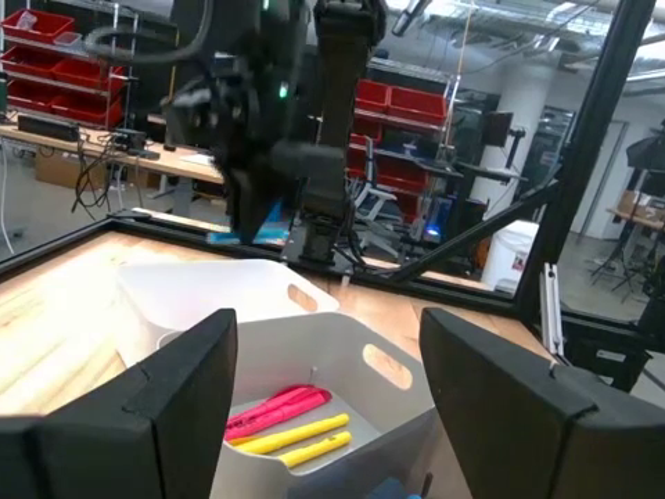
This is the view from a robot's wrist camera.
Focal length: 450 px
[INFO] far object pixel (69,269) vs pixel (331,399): pixel (69,269)
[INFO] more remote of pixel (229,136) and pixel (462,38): pixel (462,38)
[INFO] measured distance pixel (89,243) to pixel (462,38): 468.2cm
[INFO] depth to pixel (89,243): 67.4cm
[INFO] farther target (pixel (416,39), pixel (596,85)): pixel (416,39)
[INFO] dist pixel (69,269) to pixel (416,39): 466.6cm
